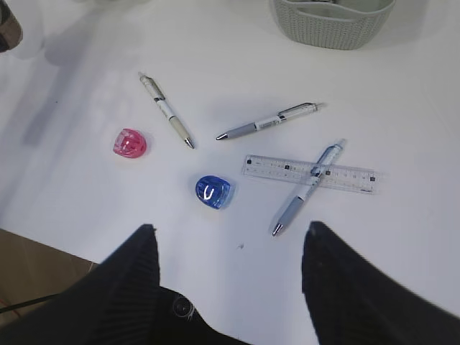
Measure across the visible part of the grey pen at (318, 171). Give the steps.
Actual size ≈ 14.7 cm
Edge pixels: (272, 232), (343, 139)
Apparent size = √((343 - 272)² + (232 - 139)²) = 117 px
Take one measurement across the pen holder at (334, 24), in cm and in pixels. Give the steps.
Actual size ≈ 12.9 cm
Edge pixels: (279, 24), (382, 24)
Apparent size = 382 - 279 = 103 px
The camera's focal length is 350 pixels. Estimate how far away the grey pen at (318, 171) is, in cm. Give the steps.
Distance from the camera = focal length · actual size / apparent size = 350 · 14.7 / 117 = 44.0 cm
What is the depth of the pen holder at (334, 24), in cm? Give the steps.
Distance from the camera = focal length · actual size / apparent size = 350 · 12.9 / 103 = 43.8 cm
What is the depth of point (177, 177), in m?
0.467
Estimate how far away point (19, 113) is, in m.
0.541
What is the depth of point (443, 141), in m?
0.427
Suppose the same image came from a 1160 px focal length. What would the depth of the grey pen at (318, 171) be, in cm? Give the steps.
Distance from the camera = focal length · actual size / apparent size = 1160 · 14.7 / 117 = 145.7 cm
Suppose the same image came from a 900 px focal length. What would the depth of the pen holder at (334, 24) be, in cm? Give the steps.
Distance from the camera = focal length · actual size / apparent size = 900 · 12.9 / 103 = 112.7 cm
